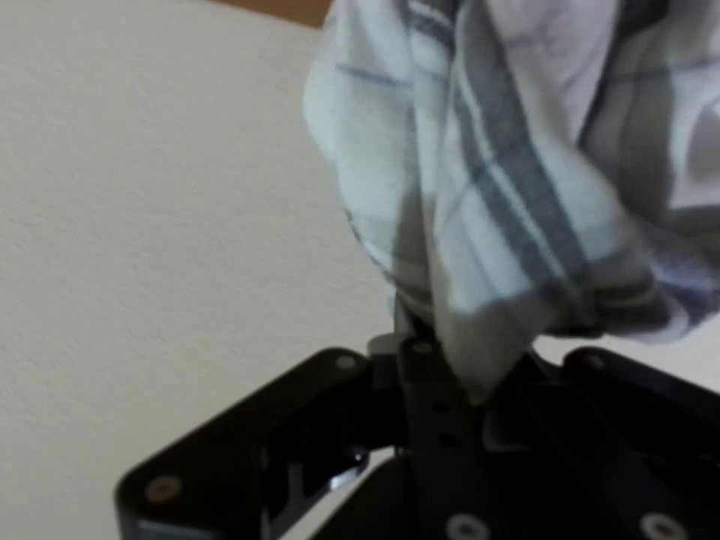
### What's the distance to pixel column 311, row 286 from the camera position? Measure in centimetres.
69 centimetres

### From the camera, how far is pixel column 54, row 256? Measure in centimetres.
59 centimetres

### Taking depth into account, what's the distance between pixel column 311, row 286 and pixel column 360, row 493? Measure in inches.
24 inches

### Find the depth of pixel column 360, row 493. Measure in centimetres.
9 centimetres

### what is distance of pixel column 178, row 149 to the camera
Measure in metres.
0.62 metres

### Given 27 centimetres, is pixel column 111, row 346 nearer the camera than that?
no

